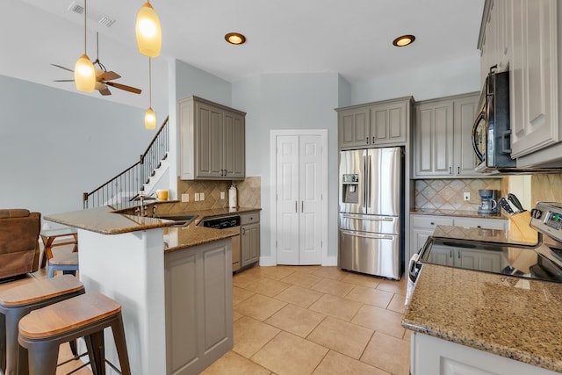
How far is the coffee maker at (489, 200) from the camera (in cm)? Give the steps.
Opposite edges: (488, 189), (488, 214)
Actual span ≈ 33.1 cm
Apparent span = 214 - 189 = 25 px
Focal length ≈ 260 px
Distance from the camera = focal length · actual span / apparent span = 260 · 33.1 / 25 = 344.2 cm
